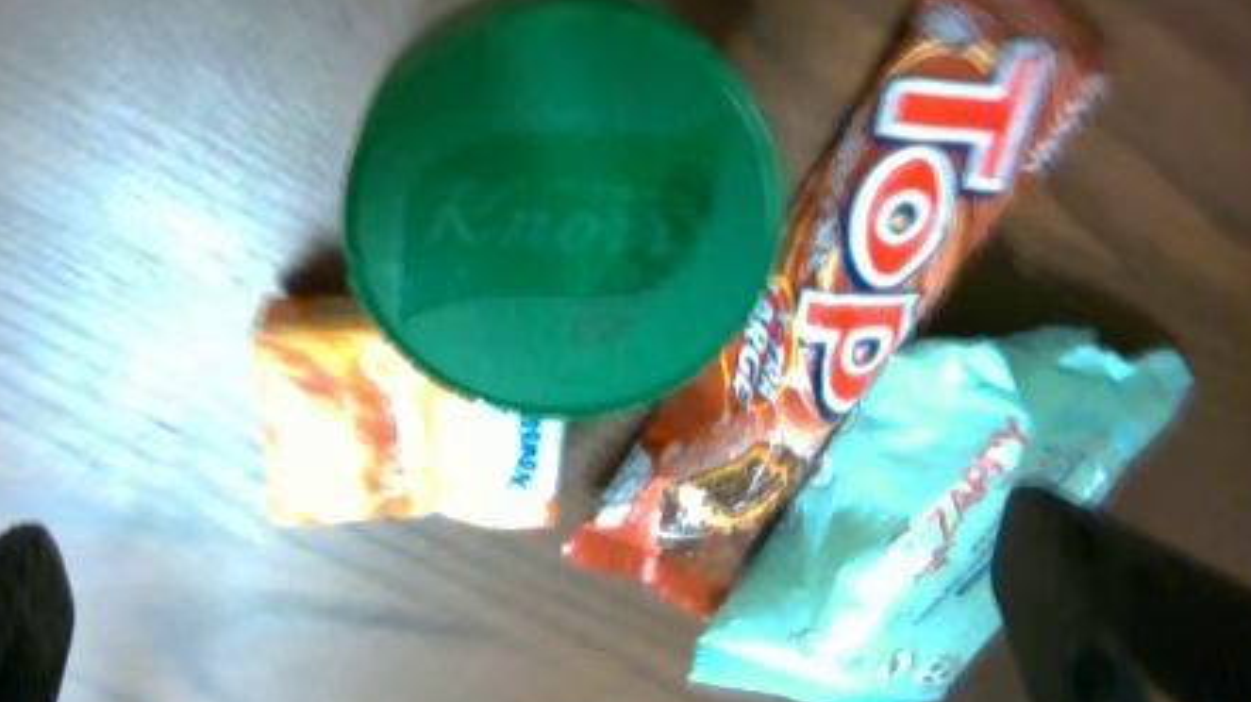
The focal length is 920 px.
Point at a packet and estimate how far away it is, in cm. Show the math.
Position in the image: (859, 618)
Edges: (781, 695), (1079, 332)
Size in the image = sqrt((1079 - 781)^2 + (695 - 332)^2) = 470 px
Real size ≈ 12.0 cm
Depth = focal length * real size / size in the image = 920 * 12.0 / 470 = 23.5 cm
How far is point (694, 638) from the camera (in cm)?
27.4
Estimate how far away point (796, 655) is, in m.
0.233
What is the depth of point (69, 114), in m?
0.212
